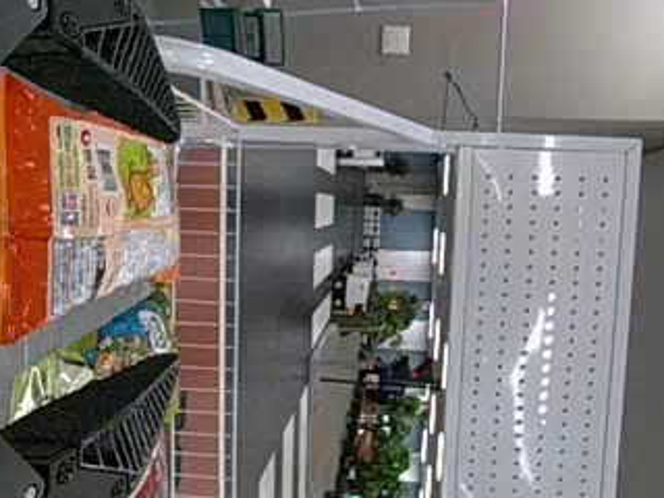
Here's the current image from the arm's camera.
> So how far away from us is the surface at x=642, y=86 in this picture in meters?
1.92
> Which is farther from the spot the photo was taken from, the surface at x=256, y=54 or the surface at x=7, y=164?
surface at x=256, y=54
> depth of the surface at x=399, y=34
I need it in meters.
2.06
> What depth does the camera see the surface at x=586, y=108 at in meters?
1.96
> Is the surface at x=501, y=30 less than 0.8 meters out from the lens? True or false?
false
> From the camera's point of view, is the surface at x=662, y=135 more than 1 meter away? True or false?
true
